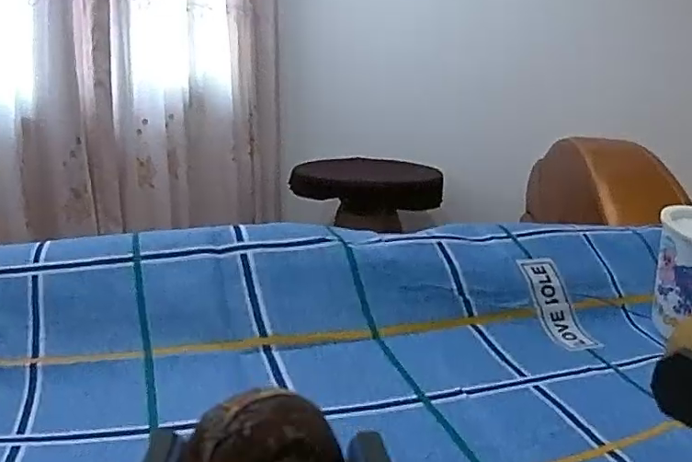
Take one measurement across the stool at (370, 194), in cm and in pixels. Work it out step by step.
Physical size ≈ 58.1 cm
Edges: (290, 188), (441, 200)
Apparent size = √((441 − 290)² + (200 − 188)²) = 151 px
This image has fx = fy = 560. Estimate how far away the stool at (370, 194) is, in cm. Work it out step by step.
Depth = focal length × physical size / apparent size = 560 × 58.1 / 151 = 215.5 cm
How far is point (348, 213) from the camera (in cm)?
212.1
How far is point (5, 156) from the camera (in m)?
1.180
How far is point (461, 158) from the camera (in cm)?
234.6
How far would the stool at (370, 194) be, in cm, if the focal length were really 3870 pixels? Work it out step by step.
Depth = focal length × physical size / apparent size = 3870 × 58.1 / 151 = 1489.1 cm
